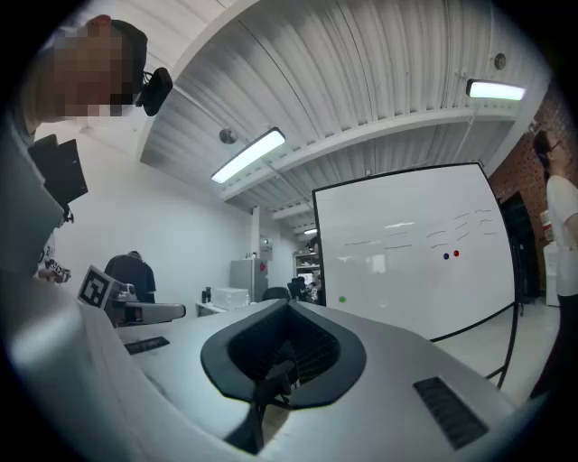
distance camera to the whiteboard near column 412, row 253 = 0.53 meters
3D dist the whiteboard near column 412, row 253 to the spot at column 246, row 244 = 3.18 meters
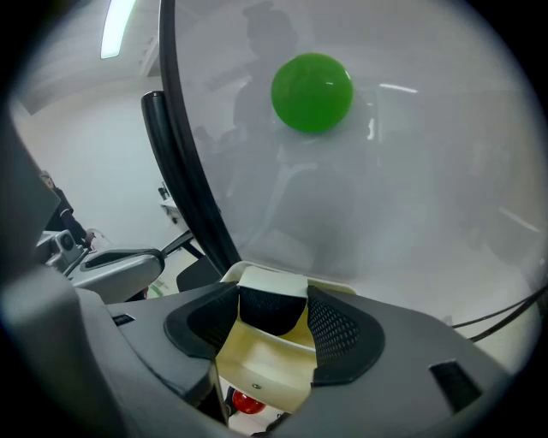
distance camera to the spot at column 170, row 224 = 1.95 meters
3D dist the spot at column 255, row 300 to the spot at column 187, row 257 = 2.28 meters
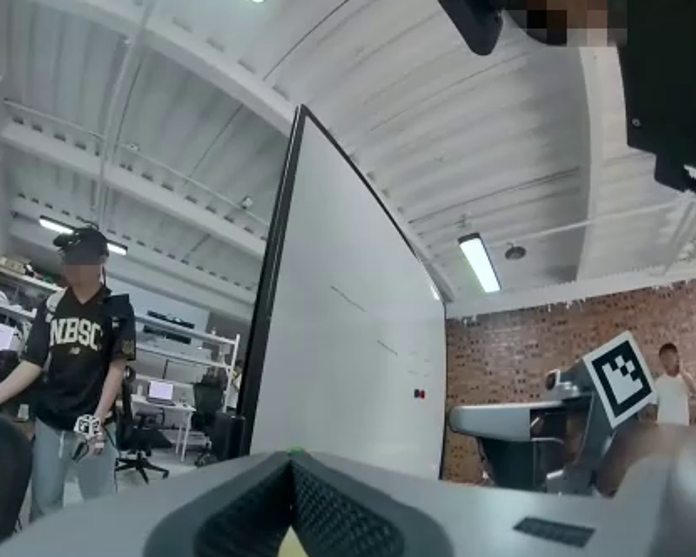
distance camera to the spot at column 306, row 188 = 0.44 meters
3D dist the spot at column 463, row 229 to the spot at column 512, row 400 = 2.40 meters
